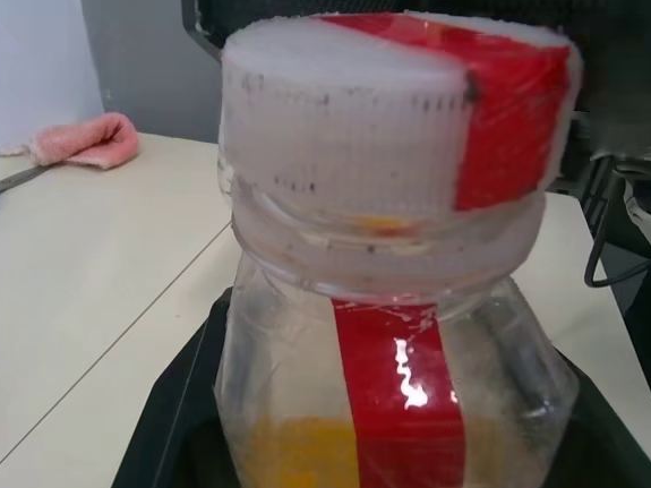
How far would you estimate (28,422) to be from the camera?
0.880 feet

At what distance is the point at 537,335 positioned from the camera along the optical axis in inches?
2.63

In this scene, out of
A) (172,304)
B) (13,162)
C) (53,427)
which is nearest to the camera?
(53,427)

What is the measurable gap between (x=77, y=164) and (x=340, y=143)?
2.177 ft

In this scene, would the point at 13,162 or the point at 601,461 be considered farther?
the point at 13,162

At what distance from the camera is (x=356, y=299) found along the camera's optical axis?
0.061 metres

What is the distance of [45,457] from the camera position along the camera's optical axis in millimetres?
250

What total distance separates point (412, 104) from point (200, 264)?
384 millimetres

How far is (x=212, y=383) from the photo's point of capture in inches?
2.45

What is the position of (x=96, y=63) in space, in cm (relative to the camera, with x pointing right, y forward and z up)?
(-42.2, 82.0, 33.3)

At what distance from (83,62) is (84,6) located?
9.7 cm

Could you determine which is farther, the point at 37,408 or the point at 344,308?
the point at 37,408

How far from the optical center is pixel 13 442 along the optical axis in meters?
0.258

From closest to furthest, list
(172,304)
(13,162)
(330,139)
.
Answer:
(330,139) → (172,304) → (13,162)

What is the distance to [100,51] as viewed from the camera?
811 millimetres

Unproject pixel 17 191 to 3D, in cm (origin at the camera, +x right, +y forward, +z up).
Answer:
(-37.2, 53.2, 6.3)

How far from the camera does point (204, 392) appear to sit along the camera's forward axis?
0.202ft

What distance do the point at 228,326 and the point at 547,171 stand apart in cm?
5.2

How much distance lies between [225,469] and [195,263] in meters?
0.373

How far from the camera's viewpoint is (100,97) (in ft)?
2.764

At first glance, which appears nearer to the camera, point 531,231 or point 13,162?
point 531,231

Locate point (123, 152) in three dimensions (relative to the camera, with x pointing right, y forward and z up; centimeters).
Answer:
(-28.2, 62.3, 12.8)
